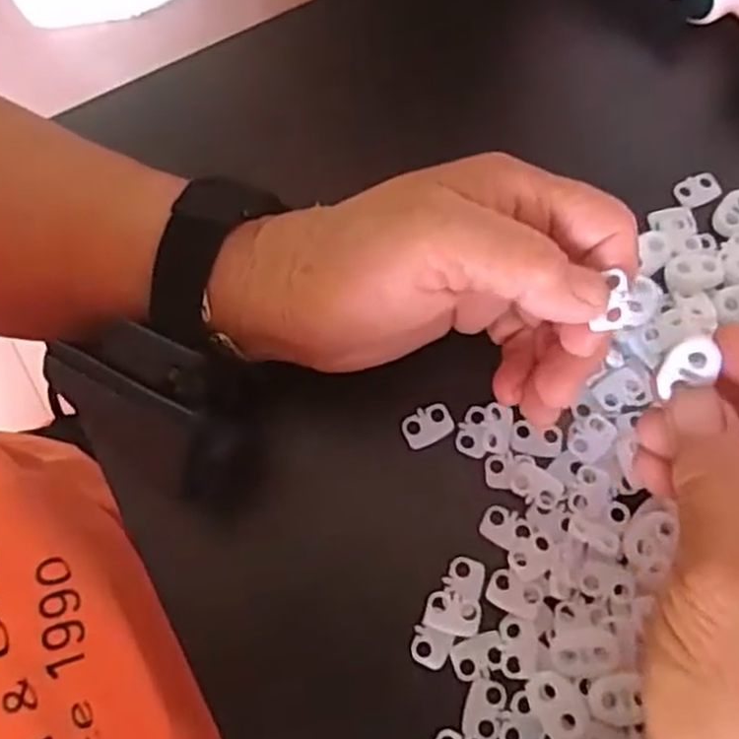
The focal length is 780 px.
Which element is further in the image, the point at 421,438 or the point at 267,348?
the point at 421,438

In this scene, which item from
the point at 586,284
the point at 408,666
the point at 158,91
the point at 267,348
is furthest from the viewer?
the point at 408,666

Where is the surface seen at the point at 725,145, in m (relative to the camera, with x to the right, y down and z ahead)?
(0.172, -0.108, 0.367)

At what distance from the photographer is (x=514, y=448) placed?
29.0 cm

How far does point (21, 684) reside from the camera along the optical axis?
0.716 ft

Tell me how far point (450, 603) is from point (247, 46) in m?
0.27

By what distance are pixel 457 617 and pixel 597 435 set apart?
83mm

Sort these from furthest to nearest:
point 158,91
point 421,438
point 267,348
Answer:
point 158,91, point 421,438, point 267,348

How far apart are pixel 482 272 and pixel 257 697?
47.3cm

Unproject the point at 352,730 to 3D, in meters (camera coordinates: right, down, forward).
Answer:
(-0.012, 0.254, 0.569)

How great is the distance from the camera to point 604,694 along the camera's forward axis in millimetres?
257

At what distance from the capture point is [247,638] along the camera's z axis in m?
0.61

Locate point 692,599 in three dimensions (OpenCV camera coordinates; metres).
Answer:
(0.078, 0.055, 0.191)

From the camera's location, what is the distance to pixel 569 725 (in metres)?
0.26

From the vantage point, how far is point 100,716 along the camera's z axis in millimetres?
239

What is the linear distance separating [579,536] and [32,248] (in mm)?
211

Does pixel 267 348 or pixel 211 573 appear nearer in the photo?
pixel 267 348

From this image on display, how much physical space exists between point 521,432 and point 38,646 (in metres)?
0.17

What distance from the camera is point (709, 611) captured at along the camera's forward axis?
188 mm

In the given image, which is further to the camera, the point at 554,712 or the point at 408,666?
the point at 408,666

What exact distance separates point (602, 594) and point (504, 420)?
0.07 meters

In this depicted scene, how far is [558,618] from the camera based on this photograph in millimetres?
271

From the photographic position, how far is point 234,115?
39.8 centimetres
